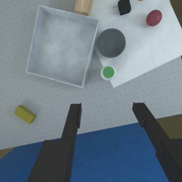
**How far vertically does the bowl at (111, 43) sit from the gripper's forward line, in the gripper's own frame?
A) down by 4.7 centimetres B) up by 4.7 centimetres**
B) up by 4.7 centimetres

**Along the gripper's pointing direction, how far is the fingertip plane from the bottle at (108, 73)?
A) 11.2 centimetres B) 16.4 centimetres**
B) 16.4 centimetres

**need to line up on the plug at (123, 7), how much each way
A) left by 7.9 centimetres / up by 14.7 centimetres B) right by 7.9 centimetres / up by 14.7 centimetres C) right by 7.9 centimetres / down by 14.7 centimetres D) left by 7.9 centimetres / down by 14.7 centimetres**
B) right by 7.9 centimetres / up by 14.7 centimetres

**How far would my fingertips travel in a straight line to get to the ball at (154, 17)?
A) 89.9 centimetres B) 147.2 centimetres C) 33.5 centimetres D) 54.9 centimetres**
C) 33.5 centimetres

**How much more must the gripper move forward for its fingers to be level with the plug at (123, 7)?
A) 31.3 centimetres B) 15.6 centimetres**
A) 31.3 centimetres

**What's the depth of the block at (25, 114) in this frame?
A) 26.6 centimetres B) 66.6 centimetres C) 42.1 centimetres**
C) 42.1 centimetres

